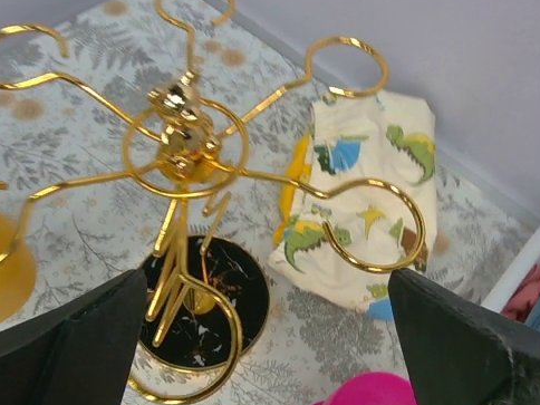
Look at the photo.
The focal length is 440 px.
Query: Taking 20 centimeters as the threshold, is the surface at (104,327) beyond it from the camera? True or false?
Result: False
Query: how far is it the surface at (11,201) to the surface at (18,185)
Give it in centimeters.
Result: 2.2 centimeters
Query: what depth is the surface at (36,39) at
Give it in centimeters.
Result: 66.1 centimeters
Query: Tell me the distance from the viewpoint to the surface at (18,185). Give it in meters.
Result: 0.533 meters
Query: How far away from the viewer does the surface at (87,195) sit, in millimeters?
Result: 537 millimeters
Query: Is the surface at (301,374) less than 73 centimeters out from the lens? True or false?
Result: True
